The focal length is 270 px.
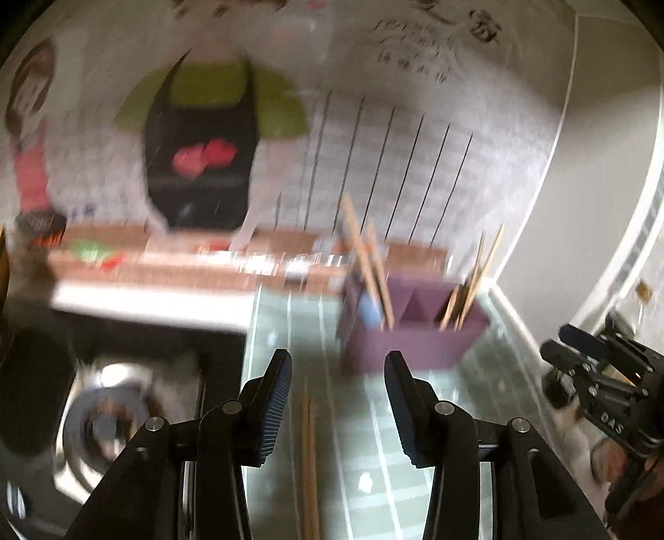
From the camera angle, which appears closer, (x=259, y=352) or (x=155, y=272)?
(x=259, y=352)

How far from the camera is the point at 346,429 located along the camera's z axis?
0.27m

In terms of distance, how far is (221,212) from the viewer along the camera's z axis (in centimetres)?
34.2

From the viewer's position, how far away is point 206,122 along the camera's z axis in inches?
10.50

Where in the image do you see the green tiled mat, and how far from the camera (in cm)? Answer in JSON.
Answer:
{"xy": [379, 493], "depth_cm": 20.4}

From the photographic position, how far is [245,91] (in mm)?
253

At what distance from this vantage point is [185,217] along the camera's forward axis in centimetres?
33.7

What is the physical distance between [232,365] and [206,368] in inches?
1.38

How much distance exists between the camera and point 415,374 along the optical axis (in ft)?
1.12

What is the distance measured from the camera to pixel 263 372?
301mm

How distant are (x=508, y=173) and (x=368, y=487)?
18.80 inches

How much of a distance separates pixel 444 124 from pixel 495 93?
10.5 cm

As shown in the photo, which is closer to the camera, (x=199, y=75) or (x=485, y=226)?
(x=199, y=75)

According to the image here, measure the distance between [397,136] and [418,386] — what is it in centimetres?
31.2

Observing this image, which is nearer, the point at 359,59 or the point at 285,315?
the point at 359,59

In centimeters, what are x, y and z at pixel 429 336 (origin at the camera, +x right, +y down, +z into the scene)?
(11.2, 7.6, 28.8)

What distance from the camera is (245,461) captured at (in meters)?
0.06

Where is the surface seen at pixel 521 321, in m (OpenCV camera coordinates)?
(0.348, 0.088, 0.394)
